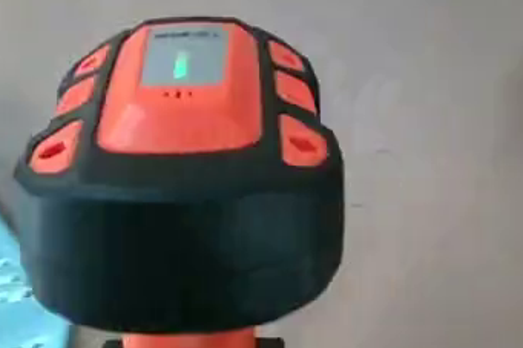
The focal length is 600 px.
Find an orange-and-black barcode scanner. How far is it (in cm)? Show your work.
Pixel: (183, 177)
Edges: (26, 267), (336, 267)
Apparent span = 336 - 26 = 310 px
Real span ~ 6.2 cm
Depth = focal length * real span / apparent span = 600 * 6.2 / 310 = 12.0 cm
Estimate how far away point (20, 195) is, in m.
0.117
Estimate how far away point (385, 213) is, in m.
0.256
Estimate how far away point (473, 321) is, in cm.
23.4
